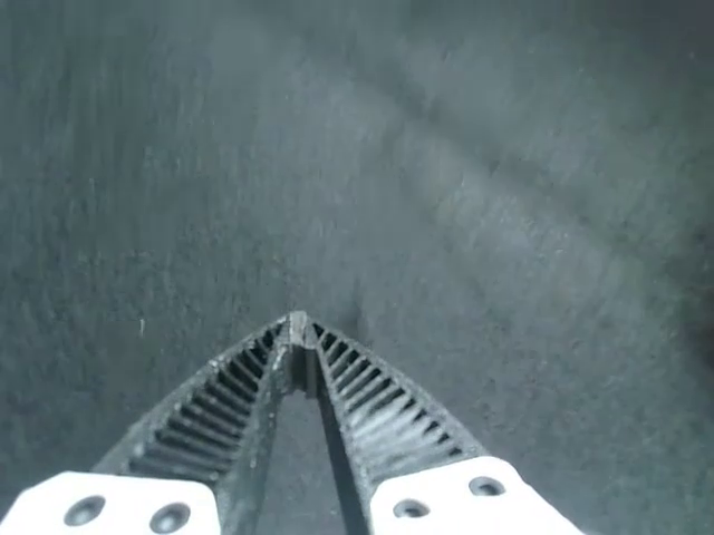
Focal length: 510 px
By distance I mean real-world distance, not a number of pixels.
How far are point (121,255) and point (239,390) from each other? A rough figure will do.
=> 8 centimetres
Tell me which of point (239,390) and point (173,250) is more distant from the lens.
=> point (173,250)
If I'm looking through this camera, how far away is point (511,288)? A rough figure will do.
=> 18 centimetres
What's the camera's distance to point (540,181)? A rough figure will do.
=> 19 centimetres
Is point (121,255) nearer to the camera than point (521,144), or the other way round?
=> point (121,255)
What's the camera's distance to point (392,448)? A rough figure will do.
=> 9 centimetres
